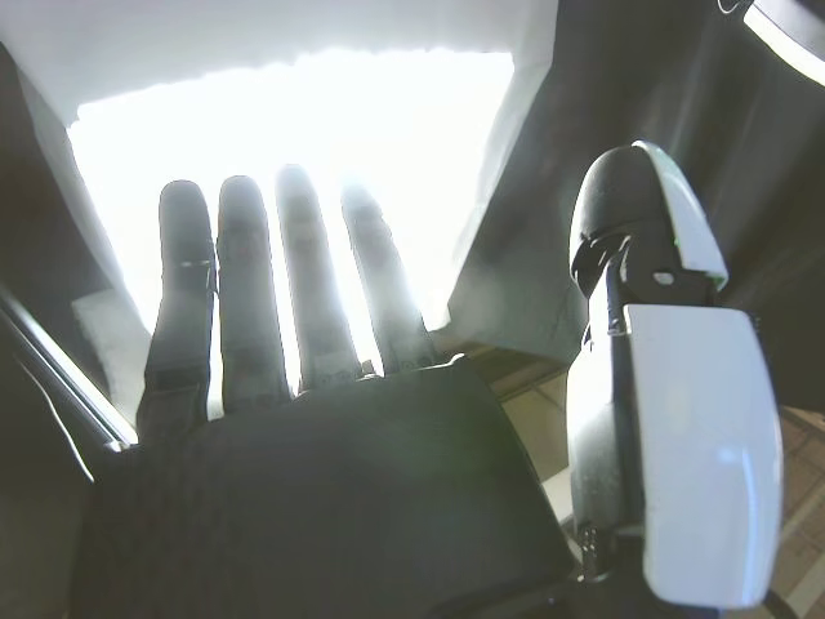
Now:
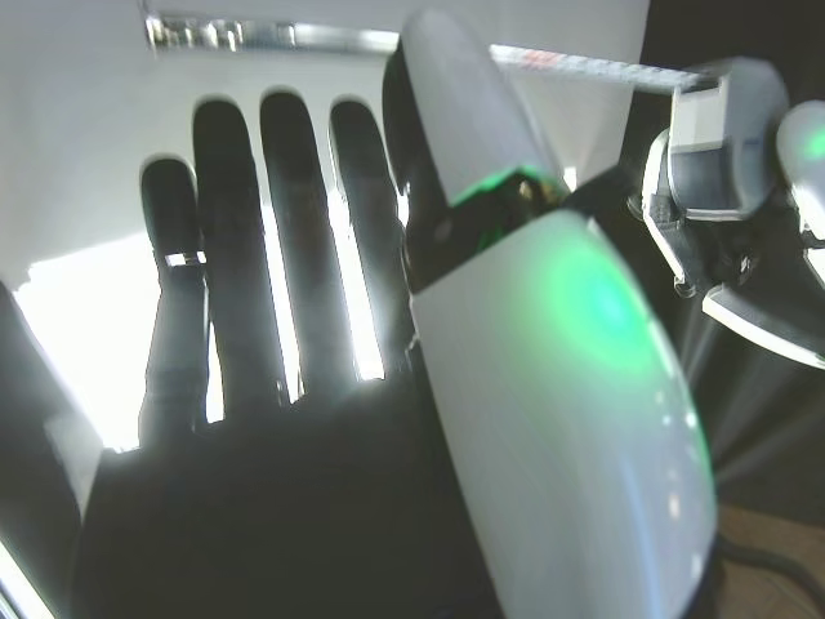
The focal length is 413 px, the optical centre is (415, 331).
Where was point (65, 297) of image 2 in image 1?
[104, 137]
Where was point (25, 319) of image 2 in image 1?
[74, 155]
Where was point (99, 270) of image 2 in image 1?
[130, 114]
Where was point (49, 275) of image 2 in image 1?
[93, 116]
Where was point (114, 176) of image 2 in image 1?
[140, 33]
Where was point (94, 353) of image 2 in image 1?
[125, 194]
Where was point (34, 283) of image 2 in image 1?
[82, 122]
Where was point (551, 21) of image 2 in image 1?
out of view
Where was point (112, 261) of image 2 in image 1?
[140, 106]
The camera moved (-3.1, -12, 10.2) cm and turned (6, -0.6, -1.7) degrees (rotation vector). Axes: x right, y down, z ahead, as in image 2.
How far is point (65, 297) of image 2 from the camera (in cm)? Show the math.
Same point in image 1: (104, 137)
Lens distortion: too large to triangulate
Estimated depth: about 26.6 cm
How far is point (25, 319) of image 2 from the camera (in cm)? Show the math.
Same point in image 1: (74, 155)
Lens distortion: too large to triangulate
Estimated depth: about 26.4 cm
